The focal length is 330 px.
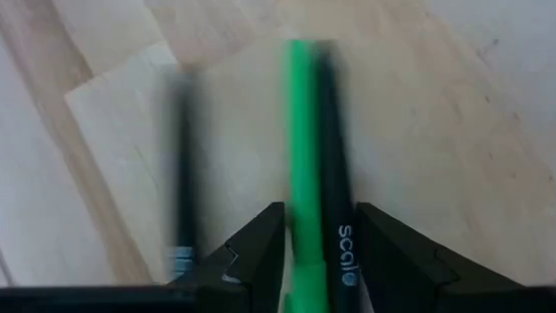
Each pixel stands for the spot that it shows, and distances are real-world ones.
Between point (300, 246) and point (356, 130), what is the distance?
41mm

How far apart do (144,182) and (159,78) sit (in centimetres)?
3.5

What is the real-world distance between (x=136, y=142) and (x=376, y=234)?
8.1cm

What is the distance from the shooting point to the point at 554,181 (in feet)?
0.32

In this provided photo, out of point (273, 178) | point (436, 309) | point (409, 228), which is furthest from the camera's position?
point (273, 178)

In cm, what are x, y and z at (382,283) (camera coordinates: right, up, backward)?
(2.6, -3.2, -8.0)

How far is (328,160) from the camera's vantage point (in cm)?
9.7

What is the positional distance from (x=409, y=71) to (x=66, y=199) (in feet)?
0.40

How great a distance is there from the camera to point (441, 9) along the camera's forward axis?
107 millimetres

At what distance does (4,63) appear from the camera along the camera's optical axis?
11.9cm

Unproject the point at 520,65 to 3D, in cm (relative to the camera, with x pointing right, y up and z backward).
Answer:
(7.9, 3.0, -10.3)

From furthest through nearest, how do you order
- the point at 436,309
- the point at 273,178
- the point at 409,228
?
the point at 273,178 > the point at 409,228 > the point at 436,309

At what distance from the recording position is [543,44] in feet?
0.34

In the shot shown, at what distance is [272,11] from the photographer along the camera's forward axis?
0.369 feet

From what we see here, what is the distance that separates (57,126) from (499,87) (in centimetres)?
14.8

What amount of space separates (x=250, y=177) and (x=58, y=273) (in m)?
0.07

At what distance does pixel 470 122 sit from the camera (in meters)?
0.10

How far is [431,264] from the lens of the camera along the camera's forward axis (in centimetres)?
6.4

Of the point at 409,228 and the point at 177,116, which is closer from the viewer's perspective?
the point at 409,228

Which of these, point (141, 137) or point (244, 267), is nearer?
point (244, 267)

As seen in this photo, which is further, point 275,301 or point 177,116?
point 177,116

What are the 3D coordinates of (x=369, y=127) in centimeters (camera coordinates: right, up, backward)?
(3.0, 0.9, -10.4)

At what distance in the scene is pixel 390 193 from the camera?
10.1 cm
